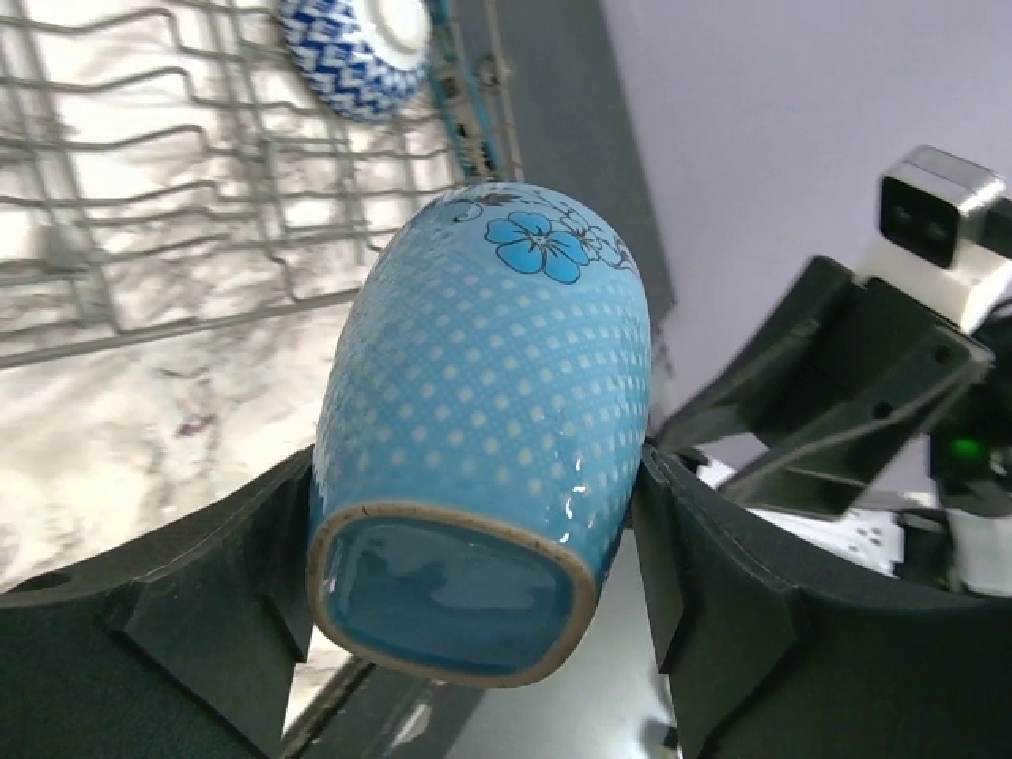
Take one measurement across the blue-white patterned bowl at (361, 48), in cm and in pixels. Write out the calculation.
Physical size ≈ 9.5 cm
Opposite edges: (293, 62), (427, 62)
Size in pixels = 427 - 293 = 134 px
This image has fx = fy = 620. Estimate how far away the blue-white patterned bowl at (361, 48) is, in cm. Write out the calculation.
Depth = focal length × physical size / size in pixels = 620 × 9.5 / 134 = 44.0 cm
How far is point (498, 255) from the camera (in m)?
0.131
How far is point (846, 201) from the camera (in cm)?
69.1
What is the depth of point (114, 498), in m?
0.334
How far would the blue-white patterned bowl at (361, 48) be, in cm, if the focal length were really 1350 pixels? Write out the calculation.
Depth = focal length × physical size / size in pixels = 1350 × 9.5 / 134 = 95.7 cm
